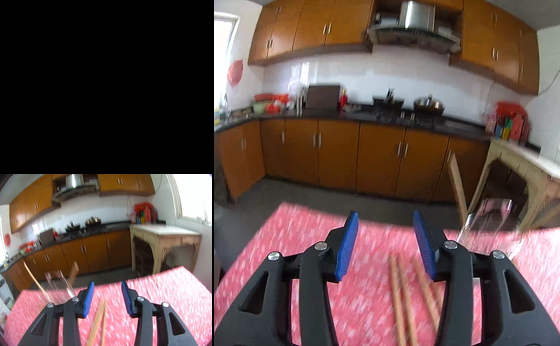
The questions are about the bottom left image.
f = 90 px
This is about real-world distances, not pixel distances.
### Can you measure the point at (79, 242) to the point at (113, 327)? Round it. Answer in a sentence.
That's roughly 123 centimeters.

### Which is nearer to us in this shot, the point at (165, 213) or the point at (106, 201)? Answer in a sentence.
That's the point at (165, 213).

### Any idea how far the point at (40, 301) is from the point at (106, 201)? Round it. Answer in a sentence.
It's about 186 centimeters.

